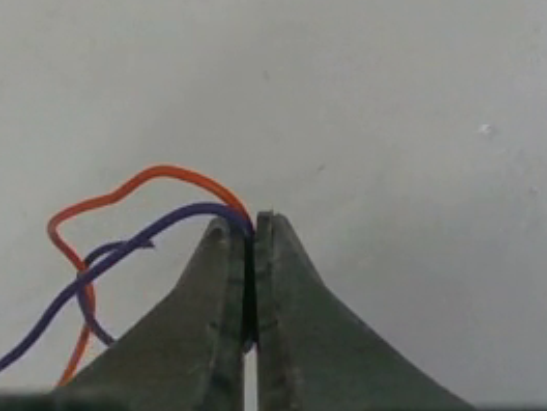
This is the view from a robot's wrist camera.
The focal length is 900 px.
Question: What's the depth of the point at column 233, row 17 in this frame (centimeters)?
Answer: 25.0 cm

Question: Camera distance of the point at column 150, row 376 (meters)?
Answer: 0.084 m

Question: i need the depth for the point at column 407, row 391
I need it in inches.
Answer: 3.2 in

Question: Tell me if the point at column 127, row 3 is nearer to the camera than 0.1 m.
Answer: nope

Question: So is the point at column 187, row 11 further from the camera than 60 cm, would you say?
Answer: nope

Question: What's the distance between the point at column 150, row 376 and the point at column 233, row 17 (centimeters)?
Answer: 17.9 cm

